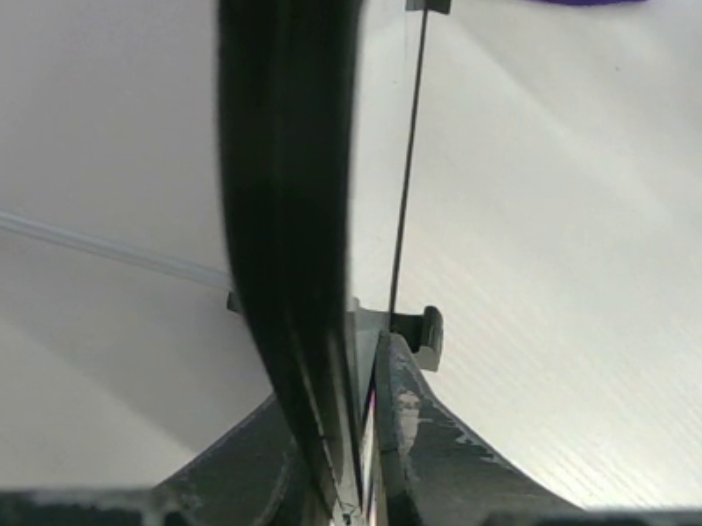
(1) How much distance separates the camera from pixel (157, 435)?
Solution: ~8.3 inches
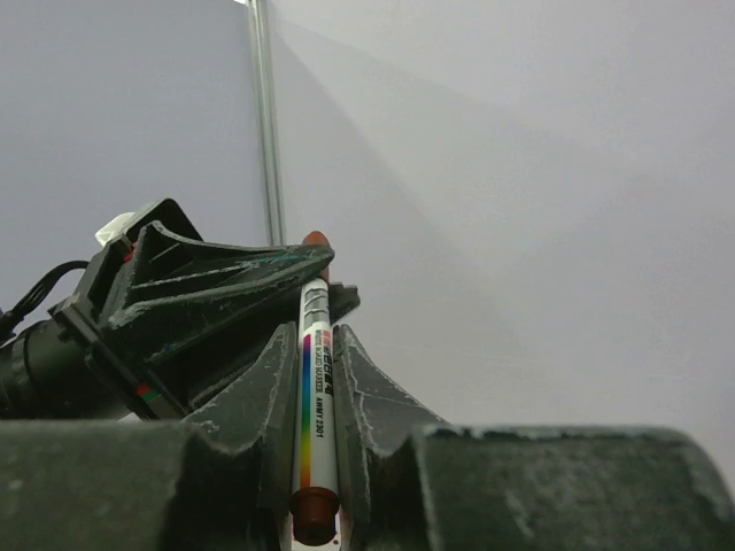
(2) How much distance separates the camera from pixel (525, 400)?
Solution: ~31.2 inches
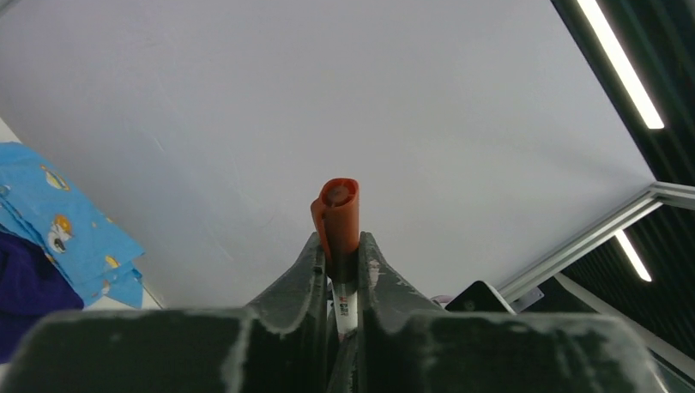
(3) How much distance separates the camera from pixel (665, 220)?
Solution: ~101.2 inches
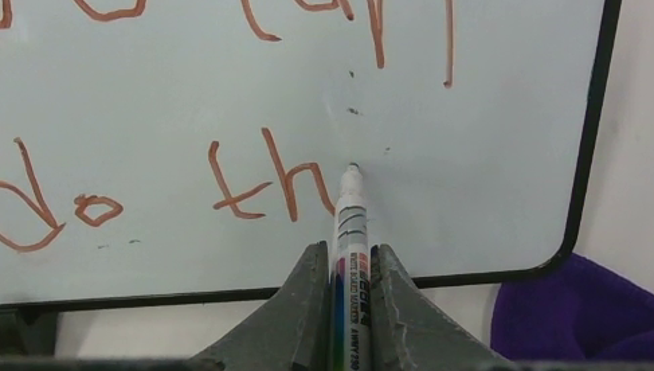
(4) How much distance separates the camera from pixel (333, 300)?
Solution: ~4.8 inches
